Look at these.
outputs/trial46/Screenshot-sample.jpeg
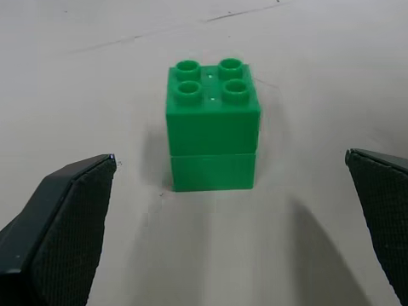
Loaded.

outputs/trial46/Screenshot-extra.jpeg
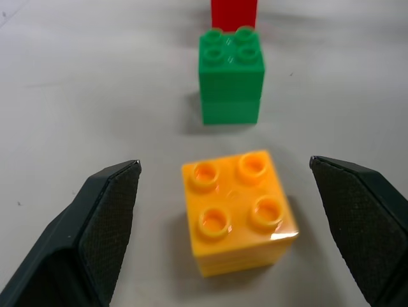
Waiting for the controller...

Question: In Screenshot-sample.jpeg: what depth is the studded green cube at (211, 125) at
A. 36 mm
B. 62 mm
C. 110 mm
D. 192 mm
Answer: C.

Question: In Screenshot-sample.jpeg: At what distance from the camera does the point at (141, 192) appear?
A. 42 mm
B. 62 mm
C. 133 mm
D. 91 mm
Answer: C.

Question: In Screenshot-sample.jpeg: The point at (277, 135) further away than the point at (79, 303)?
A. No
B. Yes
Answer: B.

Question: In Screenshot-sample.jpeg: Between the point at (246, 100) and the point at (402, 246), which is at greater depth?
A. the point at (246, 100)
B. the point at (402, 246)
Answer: A.

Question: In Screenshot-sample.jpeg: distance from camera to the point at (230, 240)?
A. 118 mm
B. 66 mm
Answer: A.

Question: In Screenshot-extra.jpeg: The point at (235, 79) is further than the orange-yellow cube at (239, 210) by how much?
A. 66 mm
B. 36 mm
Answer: B.

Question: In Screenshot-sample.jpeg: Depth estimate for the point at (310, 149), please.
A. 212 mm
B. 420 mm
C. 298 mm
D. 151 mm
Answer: D.

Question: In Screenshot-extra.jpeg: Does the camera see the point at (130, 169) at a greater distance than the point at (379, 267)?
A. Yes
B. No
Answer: A.

